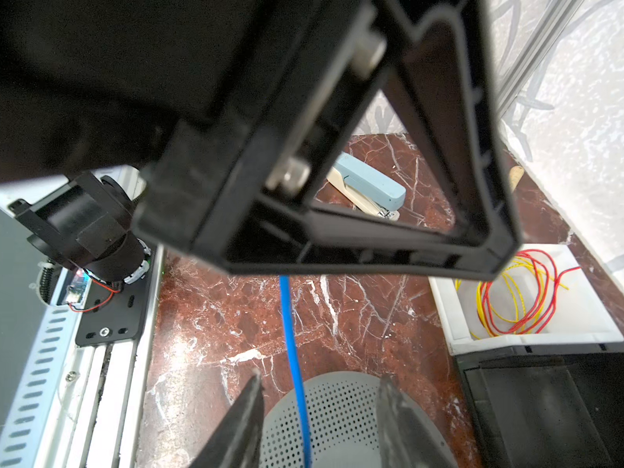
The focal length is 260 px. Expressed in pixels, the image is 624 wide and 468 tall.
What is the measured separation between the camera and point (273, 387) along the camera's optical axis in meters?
0.313

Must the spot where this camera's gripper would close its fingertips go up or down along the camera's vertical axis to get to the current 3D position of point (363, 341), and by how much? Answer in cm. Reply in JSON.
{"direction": "down", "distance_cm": 8.3}

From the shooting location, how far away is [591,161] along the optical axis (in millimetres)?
475

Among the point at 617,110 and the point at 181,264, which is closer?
the point at 181,264

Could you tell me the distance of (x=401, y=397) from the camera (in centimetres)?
7.7

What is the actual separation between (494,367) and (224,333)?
0.351m

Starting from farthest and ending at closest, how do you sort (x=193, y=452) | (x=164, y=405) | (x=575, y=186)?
(x=575, y=186) > (x=164, y=405) > (x=193, y=452)

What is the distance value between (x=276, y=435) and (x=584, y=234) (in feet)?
2.068

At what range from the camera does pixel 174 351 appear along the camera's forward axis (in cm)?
32.7

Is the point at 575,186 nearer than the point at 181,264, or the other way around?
the point at 181,264

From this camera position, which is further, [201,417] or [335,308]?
[335,308]

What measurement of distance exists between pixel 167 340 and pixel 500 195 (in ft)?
1.235

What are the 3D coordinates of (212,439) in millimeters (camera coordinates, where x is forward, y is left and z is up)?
(65, 25, -48)

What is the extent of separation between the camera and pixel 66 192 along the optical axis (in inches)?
10.34

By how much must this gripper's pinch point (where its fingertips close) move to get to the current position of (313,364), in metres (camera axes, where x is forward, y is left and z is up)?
(0.235, -0.002, -0.102)

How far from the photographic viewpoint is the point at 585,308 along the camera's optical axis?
32.2 centimetres

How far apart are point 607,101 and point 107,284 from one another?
0.831m

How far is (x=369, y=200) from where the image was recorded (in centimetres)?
45.2

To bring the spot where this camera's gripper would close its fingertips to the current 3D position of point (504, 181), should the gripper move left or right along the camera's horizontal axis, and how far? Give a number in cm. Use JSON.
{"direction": "right", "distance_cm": 4.6}

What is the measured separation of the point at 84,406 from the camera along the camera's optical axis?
290 mm

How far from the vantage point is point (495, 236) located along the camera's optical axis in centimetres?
7.1

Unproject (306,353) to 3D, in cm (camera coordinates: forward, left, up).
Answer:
(33.6, 0.7, -14.2)

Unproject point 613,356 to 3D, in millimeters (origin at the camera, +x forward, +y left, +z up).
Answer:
(293, -343, -130)

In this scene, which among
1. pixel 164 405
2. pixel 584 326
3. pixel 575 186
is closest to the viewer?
pixel 164 405

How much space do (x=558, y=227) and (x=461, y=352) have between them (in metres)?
0.354

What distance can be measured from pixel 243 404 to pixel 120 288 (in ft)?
1.177

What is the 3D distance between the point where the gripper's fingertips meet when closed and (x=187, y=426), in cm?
27.8
